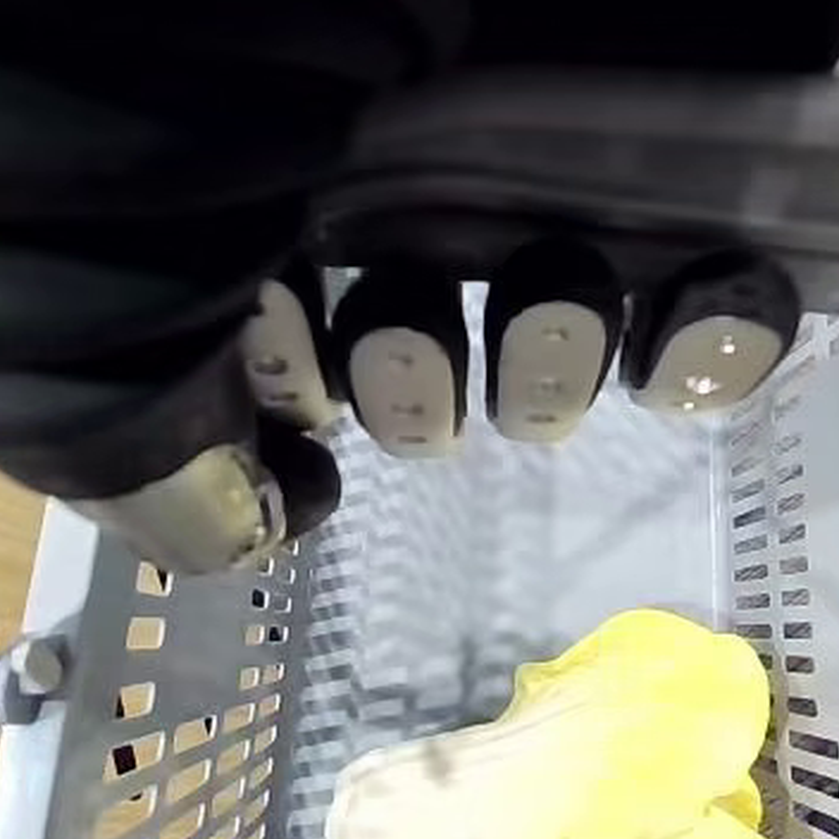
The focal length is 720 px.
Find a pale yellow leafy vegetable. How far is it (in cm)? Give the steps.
Position in the image: (606, 794)
Edge pixels: (339, 785), (753, 764)
Span in the image = sqrt((753 - 339)^2 + (785 - 764)^2) = 415 px
Real span ≈ 16.3 cm
Depth = focal length * real span / span in the image = 720 * 16.3 / 415 = 28.3 cm
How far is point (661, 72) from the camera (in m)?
0.066
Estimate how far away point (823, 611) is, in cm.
26.9
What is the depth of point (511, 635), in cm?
34.4
